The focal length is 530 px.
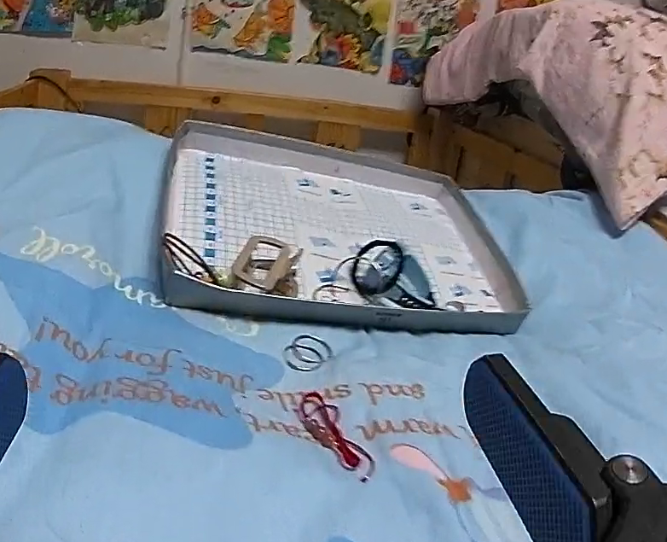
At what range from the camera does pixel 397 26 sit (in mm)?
1324

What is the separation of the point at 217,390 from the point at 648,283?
0.53m

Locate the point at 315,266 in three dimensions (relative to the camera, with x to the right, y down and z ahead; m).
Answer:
(-0.017, -0.004, 0.489)

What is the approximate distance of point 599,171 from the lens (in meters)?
0.74

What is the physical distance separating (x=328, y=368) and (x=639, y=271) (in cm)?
45.5

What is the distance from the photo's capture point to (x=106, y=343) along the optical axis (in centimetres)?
31.7

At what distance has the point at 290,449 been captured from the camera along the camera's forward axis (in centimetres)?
28.0

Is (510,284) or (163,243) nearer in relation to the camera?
(163,243)

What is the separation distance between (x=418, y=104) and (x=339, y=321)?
1144mm

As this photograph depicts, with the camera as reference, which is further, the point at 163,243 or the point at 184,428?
the point at 163,243

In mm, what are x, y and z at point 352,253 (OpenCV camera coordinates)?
(19, -18, 526)

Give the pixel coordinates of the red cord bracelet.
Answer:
[333, 435]

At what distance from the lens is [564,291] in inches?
21.81

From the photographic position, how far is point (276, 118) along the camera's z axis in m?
1.32

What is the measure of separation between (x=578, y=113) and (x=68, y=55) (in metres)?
1.20

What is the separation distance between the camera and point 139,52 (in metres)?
1.20

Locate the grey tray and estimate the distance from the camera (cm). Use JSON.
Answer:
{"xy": [343, 311], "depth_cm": 42.9}

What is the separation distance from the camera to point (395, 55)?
1359mm

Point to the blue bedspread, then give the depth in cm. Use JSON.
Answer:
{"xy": [127, 510], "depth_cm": 20.5}

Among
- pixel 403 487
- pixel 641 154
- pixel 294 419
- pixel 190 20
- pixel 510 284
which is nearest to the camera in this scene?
pixel 403 487
